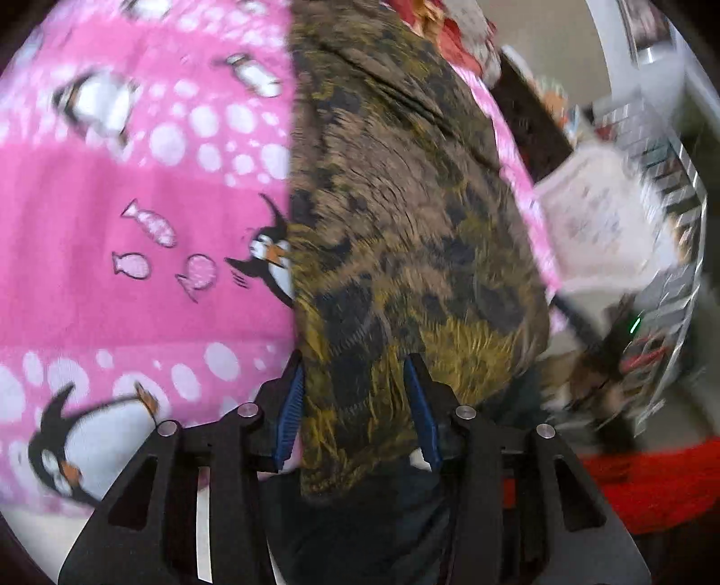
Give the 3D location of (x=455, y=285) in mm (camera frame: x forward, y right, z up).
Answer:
(205, 76, 8)

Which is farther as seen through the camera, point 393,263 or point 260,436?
point 393,263

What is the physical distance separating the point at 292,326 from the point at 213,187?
7.3 centimetres

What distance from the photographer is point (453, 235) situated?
0.756 feet

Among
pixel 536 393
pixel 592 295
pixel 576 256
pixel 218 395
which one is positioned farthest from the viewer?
pixel 592 295

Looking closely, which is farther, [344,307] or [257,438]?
[344,307]

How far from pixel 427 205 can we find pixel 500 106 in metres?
1.502

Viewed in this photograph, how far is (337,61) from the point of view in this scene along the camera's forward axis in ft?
0.632

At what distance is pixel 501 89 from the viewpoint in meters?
1.073

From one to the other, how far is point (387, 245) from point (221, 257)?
0.101 metres

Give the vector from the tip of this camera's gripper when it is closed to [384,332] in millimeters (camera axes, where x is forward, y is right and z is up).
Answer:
(15, 15, 16)

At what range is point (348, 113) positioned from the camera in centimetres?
18.7

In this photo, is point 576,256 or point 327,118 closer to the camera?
point 327,118

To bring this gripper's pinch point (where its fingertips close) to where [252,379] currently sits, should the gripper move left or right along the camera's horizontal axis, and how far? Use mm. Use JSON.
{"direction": "left", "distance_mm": 40}

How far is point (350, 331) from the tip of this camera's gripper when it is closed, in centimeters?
1.8

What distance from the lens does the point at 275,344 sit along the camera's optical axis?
0.359ft

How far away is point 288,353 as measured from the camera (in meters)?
0.112

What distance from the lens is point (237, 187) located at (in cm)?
11.6

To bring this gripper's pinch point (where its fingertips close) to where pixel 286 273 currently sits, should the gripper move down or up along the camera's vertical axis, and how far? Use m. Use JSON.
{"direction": "up", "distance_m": 0.045}

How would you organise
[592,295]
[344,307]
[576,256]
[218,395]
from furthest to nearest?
1. [592,295]
2. [576,256]
3. [344,307]
4. [218,395]

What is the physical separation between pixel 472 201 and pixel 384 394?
23.4 cm

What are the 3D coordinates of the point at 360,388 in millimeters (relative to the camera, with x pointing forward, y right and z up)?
(127, 2, -44)

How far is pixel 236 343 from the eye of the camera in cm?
9.9

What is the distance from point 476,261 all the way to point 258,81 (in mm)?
233

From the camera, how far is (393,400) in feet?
0.451

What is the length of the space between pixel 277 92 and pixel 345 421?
205 millimetres

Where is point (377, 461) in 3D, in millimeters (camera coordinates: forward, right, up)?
(132, 12, -90)
